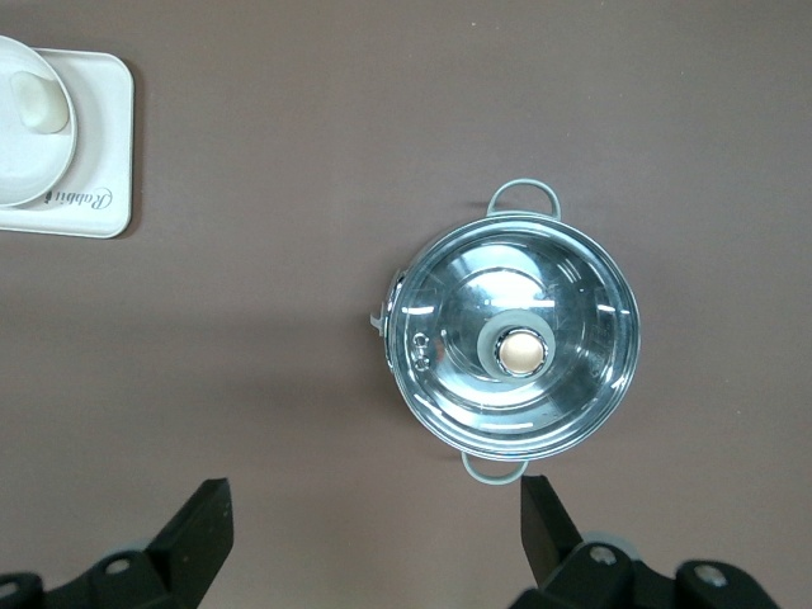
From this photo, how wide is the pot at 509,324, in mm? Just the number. 243
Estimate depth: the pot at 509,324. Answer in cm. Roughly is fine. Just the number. 44
